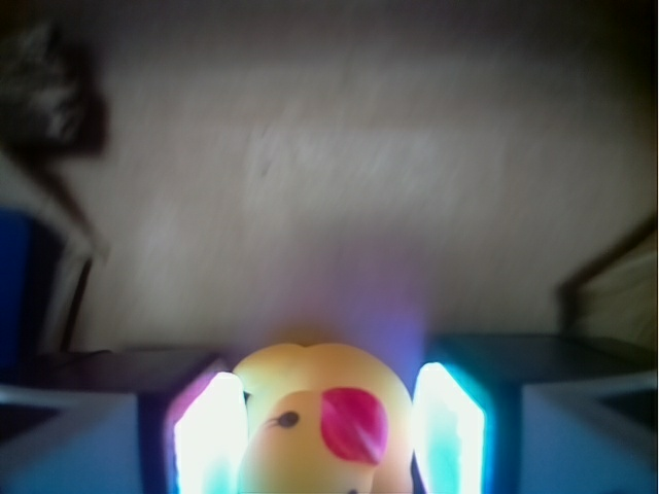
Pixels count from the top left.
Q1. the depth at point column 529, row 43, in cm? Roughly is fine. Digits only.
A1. 7

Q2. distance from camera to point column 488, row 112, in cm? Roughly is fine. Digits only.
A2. 7

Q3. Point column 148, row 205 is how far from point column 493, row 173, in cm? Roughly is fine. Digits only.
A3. 7

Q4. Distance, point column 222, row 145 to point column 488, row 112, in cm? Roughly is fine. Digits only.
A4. 6

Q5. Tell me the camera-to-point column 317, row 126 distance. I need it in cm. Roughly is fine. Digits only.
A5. 7

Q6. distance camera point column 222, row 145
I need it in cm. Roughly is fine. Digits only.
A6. 7

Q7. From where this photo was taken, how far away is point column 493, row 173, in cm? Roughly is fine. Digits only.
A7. 7

